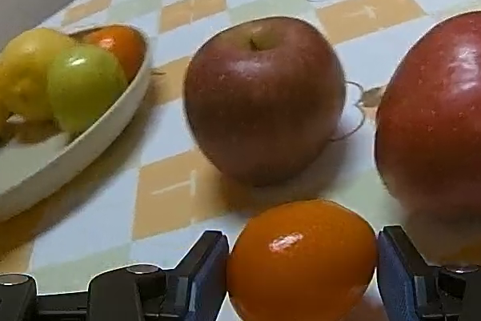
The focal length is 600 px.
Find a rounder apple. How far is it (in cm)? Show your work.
Location: (265, 89)
Edge pixels: (191, 132), (341, 68)
Size in pixels = sqrt((341 - 191)^2 + (132 - 68)^2) = 163 px
Real size: about 6.2 cm
Depth = focal length * real size / size in pixels = 600 * 6.2 / 163 = 22.8 cm
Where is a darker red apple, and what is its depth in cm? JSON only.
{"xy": [470, 110], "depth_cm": 15.8}
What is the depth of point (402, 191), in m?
0.176
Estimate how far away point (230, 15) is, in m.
0.413
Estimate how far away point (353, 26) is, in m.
0.338
